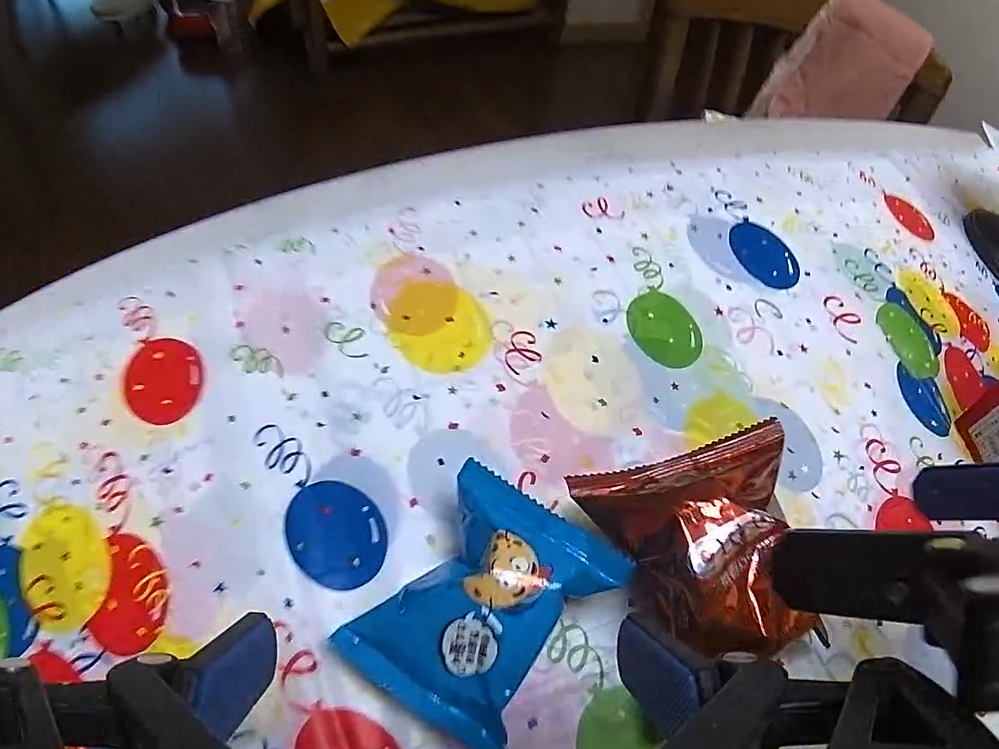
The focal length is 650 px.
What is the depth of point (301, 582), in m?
0.23
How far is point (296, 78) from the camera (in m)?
1.60
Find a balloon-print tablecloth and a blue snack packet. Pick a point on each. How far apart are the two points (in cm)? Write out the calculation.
Balloon-print tablecloth: at (248, 376), depth ≈ 27.1 cm
Blue snack packet: at (479, 618), depth ≈ 19.6 cm
Difference across the image ≈ 13.0 cm
Depth difference = 27.1 - 19.6 = 7.5 cm
Distance = sqrt(difference across the image^2 + depth difference^2) = sqrt(13.0^2 + 7.5^2) = 15.0 cm
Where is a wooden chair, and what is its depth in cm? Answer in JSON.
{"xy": [739, 33], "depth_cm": 60.3}
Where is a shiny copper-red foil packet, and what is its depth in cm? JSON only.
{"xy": [703, 558], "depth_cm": 19.2}
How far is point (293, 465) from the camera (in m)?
0.25
